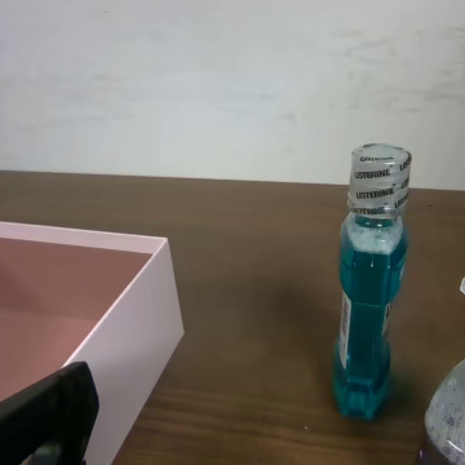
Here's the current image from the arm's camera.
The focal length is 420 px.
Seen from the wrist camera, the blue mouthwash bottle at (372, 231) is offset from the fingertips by 1.5 in to the right.
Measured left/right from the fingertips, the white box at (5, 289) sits 10.0 in to the left.
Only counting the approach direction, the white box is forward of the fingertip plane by 9.2 in.
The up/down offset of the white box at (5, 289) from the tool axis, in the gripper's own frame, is 4.9 in down.
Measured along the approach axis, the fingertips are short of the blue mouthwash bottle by 4.9 in.
